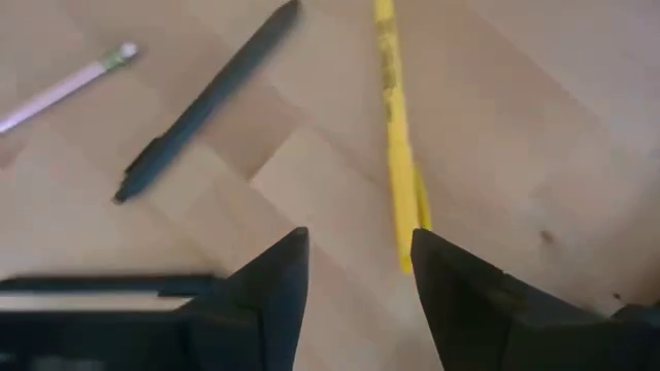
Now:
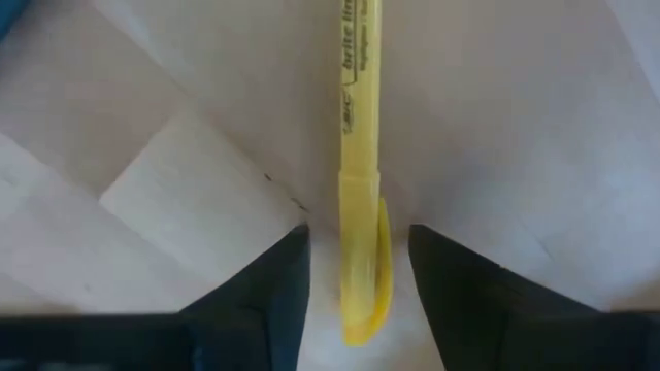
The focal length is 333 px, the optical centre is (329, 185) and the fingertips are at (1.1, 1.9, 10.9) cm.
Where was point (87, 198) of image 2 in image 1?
[243, 182]
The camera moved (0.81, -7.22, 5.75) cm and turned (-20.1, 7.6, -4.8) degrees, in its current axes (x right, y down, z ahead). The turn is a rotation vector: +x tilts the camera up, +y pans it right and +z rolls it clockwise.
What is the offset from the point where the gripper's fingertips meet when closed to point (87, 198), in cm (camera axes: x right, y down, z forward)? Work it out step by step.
In image 1: (243, 182)
Lens distortion: small
Corrected for the turn = (243, 182) rotated by (20.1, -7.6, 4.8) degrees = (191, 46)
Shift in y = 46 - 198 = -152 px
Pixels from centre = 46 - 185 = -139 px
Depth = (focal length * move down - pixels from centre * move ahead) / shift = (333 * (-7.22) - (-139) * 5.75) / (-152) = (-2404.26 - (-799.25)) / (-152) = -1605.01 / (-152) = 10.6 cm
Right of the camera = (x - centre x) * depth / focal length = (87 - 329) * 10.6 / 333 = -7.7 cm
Down from the camera = (y - centre y) * depth / focal length = (198 - 185) * 10.6 / 333 = 0.4 cm
From the fingertips = (right, down, depth) - fingertips = (-7.7, 0.4, 10.6) - (1.1, 1.9, 10.9) = (-8.8, -1.5, -0.3) cm
Between the fingers? no
